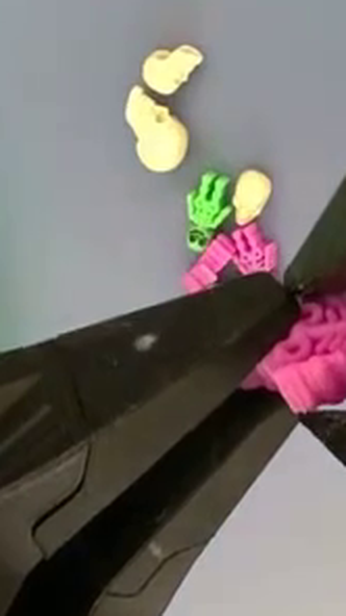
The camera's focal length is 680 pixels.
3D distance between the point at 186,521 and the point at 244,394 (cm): 2
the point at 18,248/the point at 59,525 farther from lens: point at 18,248
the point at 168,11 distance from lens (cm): 29
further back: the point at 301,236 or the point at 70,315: point at 70,315
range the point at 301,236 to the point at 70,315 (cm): 14
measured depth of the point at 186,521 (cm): 11
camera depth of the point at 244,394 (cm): 11
